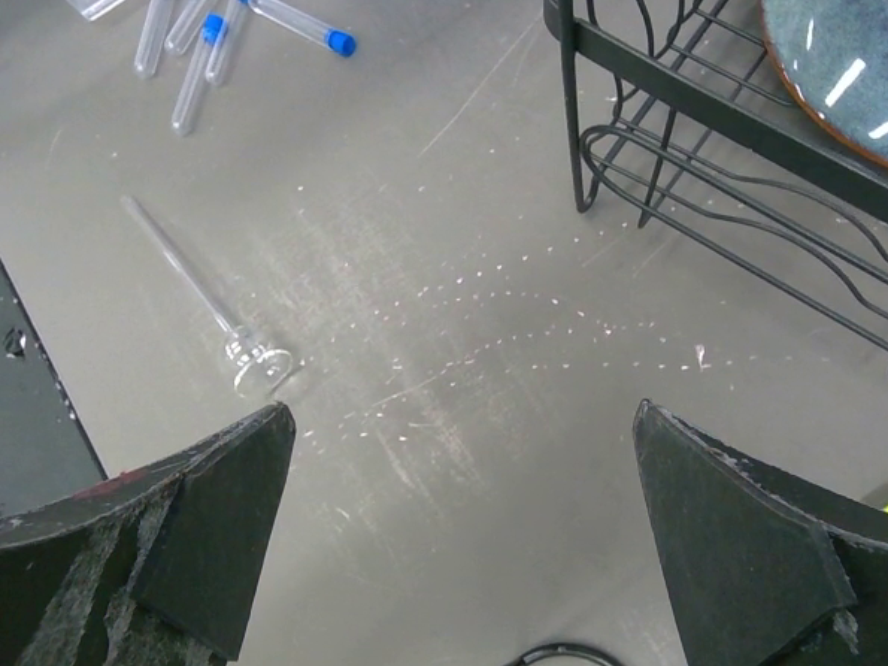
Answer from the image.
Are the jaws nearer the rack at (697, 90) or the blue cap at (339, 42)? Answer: That's the rack.
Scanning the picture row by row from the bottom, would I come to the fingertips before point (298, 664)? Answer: No.
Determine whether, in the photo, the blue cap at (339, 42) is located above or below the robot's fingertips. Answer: In the photo, the blue cap at (339, 42) is above the robot's fingertips.
